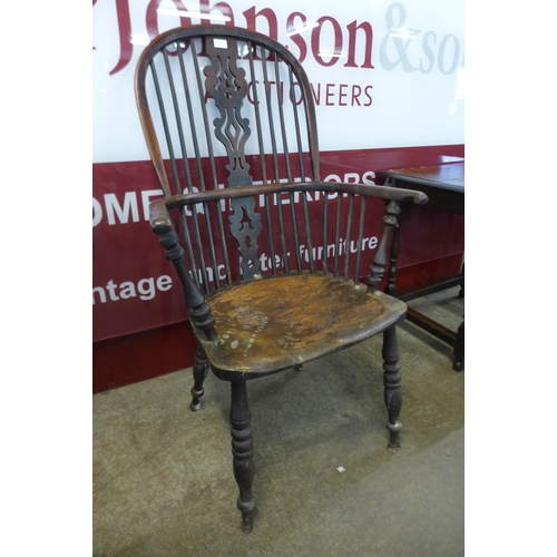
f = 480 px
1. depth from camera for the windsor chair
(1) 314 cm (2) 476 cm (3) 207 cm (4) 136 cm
4
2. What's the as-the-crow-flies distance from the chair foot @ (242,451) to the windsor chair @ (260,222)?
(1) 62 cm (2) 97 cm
1
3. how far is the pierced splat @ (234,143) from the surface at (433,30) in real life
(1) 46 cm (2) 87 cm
2
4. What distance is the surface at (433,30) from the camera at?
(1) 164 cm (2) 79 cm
1
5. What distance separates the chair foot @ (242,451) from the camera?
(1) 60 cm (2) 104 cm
2
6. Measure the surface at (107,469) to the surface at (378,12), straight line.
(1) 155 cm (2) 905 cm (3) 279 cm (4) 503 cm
1
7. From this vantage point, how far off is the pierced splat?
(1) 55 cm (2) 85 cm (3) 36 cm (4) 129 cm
4
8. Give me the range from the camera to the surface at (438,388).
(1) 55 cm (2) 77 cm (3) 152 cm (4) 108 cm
3
